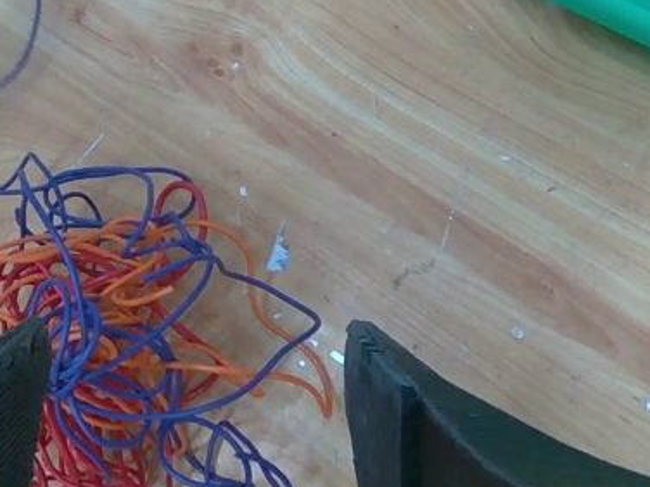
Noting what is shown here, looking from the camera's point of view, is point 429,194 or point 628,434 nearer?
point 628,434

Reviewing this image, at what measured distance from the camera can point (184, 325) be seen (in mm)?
257

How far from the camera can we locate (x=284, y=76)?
0.28 meters

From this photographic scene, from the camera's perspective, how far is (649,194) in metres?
0.24

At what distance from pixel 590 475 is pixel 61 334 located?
0.17 meters

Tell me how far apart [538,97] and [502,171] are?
0.03 m

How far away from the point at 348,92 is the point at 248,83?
0.04 m

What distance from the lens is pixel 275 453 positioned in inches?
9.50

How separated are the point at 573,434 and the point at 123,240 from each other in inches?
5.92

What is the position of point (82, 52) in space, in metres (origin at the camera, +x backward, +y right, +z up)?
(-0.303, -0.102, 0.081)

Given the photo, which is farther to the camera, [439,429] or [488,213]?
[488,213]

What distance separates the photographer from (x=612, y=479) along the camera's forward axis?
0.08m

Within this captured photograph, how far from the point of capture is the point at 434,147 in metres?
0.26

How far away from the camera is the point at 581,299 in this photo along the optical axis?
23.3 centimetres

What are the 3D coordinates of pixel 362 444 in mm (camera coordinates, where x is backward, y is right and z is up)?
(-132, 6, -35)

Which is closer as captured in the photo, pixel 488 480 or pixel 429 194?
pixel 488 480

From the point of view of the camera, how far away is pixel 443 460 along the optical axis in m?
0.09

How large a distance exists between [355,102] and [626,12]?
89 millimetres

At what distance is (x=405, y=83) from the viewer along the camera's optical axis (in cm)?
26.4

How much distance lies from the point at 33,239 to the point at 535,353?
6.38 inches

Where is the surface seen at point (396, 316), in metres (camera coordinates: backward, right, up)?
(-0.244, 0.022, -0.024)

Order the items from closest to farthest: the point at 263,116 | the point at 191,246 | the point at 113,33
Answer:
1. the point at 191,246
2. the point at 263,116
3. the point at 113,33

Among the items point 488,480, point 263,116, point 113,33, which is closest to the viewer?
point 488,480
